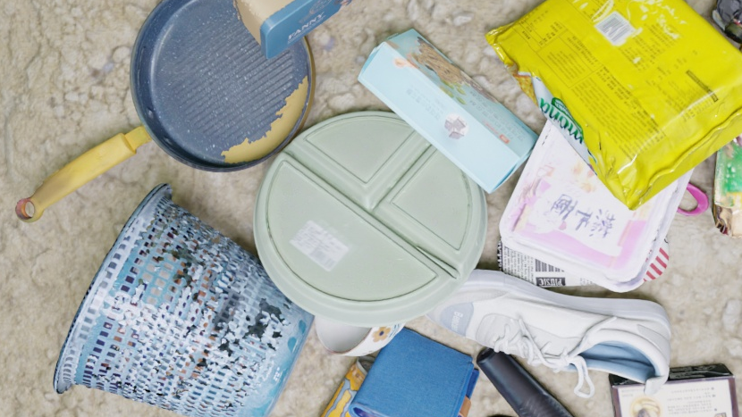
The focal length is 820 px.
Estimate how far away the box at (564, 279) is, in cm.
80.8
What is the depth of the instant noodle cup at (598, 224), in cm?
75.9
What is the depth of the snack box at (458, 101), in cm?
79.3
